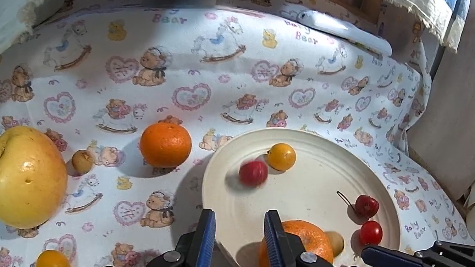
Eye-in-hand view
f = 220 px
### Looking at the gripper camera image, is the yellow tomato at <281, 156> narrower than 4.5cm?
yes

### Does the blurred small red fruit at <253, 172> have a width below 5cm?
yes

### the move from the blurred small red fruit at <253, 172> to the yellow tomato at <281, 156> in camera left/right, up/down, forward/back? Give it in centimeters.
2.9 to the right / 1.5 up / 1.9 forward

